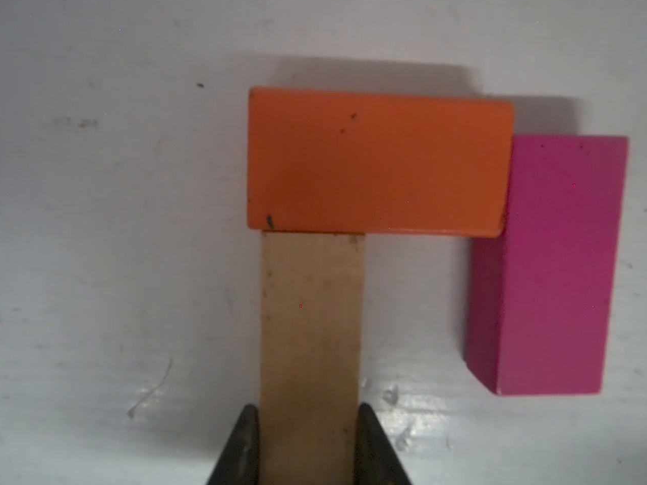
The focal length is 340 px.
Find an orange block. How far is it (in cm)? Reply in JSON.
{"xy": [359, 161], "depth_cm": 7.7}
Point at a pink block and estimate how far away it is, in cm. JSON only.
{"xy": [546, 267], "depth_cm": 8.1}
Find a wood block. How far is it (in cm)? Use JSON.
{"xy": [312, 265], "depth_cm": 8.1}
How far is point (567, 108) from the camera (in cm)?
9.0
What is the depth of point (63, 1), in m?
0.083
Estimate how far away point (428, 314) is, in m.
0.097
